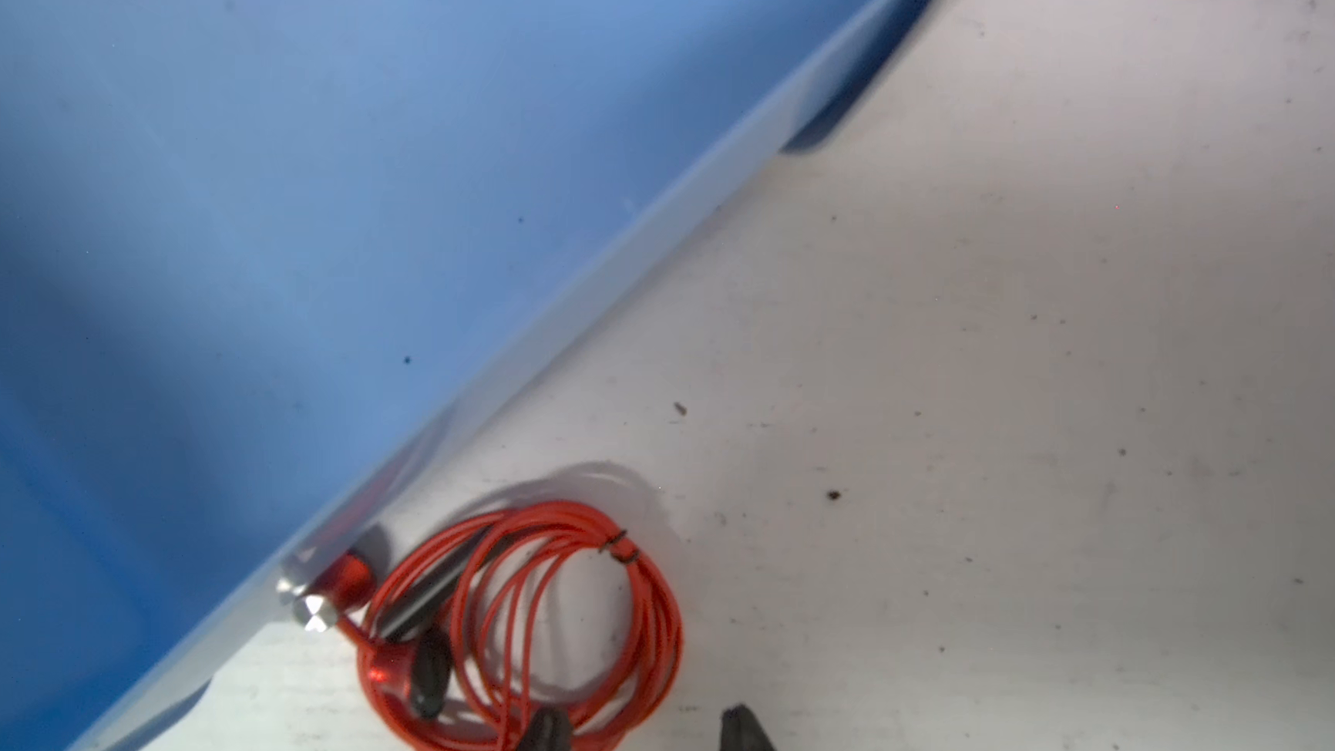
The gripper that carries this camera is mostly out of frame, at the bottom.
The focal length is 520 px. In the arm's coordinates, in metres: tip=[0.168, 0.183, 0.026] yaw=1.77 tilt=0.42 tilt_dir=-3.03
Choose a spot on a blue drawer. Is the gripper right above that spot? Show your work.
Blue drawer: pixel (129, 220)
Going straight down, the gripper lands at: (634, 681)
Offset right in the image ~ -0.101 m
Offset up in the image ~ 0.090 m
Image right, in the arm's axes = (cos(yaw), sin(yaw)) = (cos(1.77), sin(1.77)) = (-0.198, 0.980)
Image up, in the arm's axes = (-sin(yaw), cos(yaw)) = (-0.980, -0.198)
Move = offset right * image right + offset up * image up = -0.101 * (-0.198, 0.980) + 0.090 * (-0.980, -0.198) = (-0.068, -0.117) m
New position = tip + move = (0.168, 0.183) + (-0.068, -0.117) = (0.100, 0.066) m
Distance to move = sqrt((-0.068)**2 + (-0.117)**2) = 0.135 m
Lined up (within 0.02 m)? 0.135 >= 0.02, so no
